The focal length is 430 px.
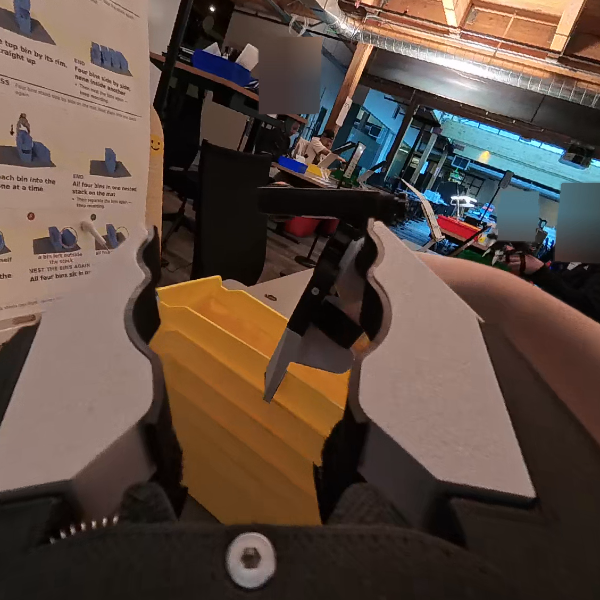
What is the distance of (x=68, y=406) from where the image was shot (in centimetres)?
7.2

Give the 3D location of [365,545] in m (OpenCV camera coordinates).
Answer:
(0.007, 0.029, 0.055)

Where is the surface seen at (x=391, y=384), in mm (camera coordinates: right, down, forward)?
(15, 14, 80)

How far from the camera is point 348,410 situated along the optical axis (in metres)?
0.08

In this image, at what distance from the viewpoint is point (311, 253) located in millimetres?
4470

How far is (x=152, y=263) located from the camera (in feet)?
0.38

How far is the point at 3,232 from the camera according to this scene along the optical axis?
316mm

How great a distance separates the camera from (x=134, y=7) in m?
0.40

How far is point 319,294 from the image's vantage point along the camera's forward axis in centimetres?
33.7

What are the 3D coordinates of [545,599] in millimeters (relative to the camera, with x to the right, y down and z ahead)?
(28, 34, 56)

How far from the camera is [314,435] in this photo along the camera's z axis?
35.7cm

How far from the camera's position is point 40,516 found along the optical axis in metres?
0.06
